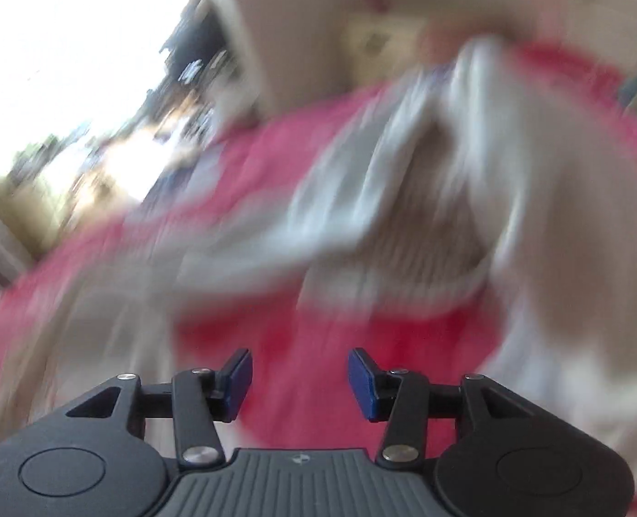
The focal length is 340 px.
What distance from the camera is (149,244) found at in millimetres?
490

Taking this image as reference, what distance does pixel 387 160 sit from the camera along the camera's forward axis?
1.160 feet

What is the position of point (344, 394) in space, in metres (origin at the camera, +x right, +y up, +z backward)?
(0.023, -0.116, -0.279)

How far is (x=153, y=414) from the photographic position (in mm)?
86

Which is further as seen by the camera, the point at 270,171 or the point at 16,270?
the point at 16,270

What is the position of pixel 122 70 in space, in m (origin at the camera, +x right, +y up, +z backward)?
(-1.658, 1.659, -2.290)

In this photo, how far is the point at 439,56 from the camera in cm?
85.3

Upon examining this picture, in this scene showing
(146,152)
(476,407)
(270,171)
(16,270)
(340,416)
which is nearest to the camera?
(476,407)

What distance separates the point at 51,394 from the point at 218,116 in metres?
1.60

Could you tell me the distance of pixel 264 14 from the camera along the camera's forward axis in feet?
3.81

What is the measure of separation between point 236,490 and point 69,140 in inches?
86.43

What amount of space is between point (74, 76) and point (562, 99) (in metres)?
3.34

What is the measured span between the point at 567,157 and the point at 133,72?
10.477ft

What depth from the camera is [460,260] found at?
30.6cm

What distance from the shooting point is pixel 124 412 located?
0.06 meters

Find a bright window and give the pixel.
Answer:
(52, 75)

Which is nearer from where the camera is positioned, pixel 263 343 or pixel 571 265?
pixel 571 265

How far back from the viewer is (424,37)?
813 mm
